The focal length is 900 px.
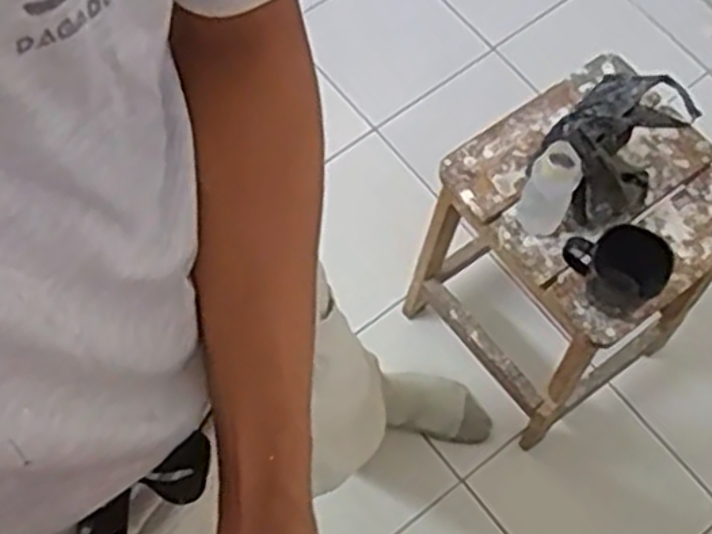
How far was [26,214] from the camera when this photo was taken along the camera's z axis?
333mm

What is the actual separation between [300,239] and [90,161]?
0.426 ft

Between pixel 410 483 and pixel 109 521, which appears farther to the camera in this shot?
pixel 410 483

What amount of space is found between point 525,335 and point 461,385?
0.475ft

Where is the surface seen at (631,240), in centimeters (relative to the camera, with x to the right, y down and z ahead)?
(30.4, -2.9, 98.9)

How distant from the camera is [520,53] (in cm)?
177.8

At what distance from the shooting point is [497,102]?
5.691 feet

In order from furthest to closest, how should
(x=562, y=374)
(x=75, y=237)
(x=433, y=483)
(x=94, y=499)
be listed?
(x=433, y=483) > (x=562, y=374) > (x=94, y=499) > (x=75, y=237)

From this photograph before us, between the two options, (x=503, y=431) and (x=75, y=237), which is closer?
(x=75, y=237)

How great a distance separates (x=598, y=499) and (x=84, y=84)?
130.5 cm

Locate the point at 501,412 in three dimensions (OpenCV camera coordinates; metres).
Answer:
(0.241, 0.242, 1.487)

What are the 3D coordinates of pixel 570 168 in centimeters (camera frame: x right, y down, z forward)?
(22.7, -10.4, 95.4)

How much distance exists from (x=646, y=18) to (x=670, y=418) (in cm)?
84.2

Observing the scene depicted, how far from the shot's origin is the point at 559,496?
144.6 cm

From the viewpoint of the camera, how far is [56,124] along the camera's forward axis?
311 millimetres

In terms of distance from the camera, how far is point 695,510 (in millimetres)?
1423

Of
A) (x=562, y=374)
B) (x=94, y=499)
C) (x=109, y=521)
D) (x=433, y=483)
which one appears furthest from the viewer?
(x=433, y=483)

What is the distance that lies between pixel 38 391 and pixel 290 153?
164 mm

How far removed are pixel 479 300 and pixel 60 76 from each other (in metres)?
1.357

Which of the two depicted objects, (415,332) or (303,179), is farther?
(415,332)

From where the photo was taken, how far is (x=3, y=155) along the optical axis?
0.997ft

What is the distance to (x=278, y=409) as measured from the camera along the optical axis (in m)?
0.427

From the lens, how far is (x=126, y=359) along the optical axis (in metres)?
0.402
